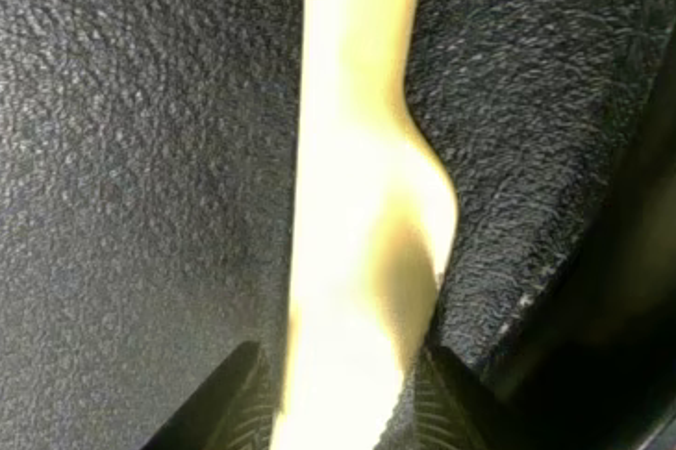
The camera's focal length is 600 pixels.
- Suppose the image is cut in two down the middle and only the right piece is saved. Is the part of the round black tray at (32, 100) in the saved piece?
- No.
- Between the round black tray at (32, 100) and the image centre, which has the smaller pixel x-coordinate, the centre or the object?
- The object.
